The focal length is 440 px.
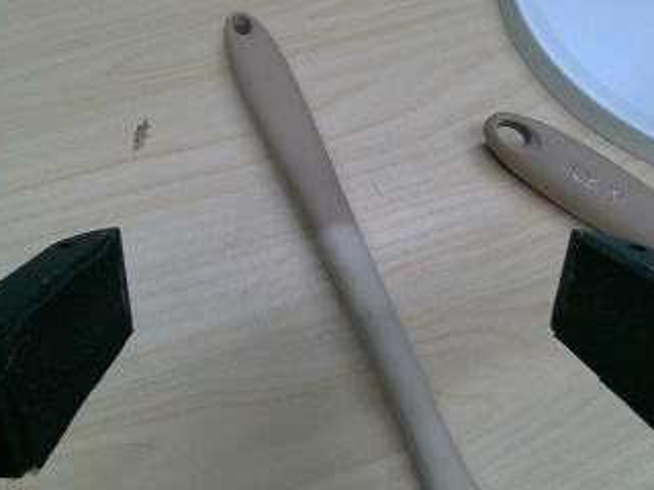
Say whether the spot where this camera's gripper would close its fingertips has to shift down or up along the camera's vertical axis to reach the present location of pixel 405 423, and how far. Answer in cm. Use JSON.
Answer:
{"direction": "down", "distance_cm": 5.1}

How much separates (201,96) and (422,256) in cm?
11.8

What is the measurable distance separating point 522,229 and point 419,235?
0.136 ft

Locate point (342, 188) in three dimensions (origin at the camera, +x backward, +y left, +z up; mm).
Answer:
(-171, -6, 22)

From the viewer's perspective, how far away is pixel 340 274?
0.159m

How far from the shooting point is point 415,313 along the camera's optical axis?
16.4 cm

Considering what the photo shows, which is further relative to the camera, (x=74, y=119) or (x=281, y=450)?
(x=74, y=119)

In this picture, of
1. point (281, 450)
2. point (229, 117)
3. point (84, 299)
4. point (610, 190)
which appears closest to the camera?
point (84, 299)

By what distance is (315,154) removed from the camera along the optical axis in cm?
17.3

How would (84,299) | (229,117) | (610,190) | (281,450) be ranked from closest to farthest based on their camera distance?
(84,299) < (281,450) < (610,190) < (229,117)

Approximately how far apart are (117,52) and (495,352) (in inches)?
8.16

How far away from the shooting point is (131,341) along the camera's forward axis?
0.509 feet

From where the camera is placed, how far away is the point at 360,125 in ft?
0.634

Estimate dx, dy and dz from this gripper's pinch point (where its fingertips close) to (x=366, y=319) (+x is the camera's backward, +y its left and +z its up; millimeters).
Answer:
(-40, -8, -19)

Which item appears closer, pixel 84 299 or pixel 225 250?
pixel 84 299

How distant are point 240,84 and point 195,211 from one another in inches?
2.33

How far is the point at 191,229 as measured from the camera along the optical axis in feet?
0.564

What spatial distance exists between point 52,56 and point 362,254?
17.1 cm

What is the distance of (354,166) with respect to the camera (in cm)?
18.6

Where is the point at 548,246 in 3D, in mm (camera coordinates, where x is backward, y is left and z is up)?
(-177, -87, 0)

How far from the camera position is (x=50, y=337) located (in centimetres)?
6.5

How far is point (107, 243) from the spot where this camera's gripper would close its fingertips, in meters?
0.057

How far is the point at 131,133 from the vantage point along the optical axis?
18.6 centimetres

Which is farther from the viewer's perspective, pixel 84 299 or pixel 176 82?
pixel 176 82

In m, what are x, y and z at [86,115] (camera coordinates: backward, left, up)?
(-0.188, 0.105, 0.057)

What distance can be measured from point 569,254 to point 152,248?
5.50 inches

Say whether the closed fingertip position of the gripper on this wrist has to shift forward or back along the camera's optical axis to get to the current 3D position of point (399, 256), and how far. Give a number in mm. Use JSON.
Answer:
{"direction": "forward", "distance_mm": 60}
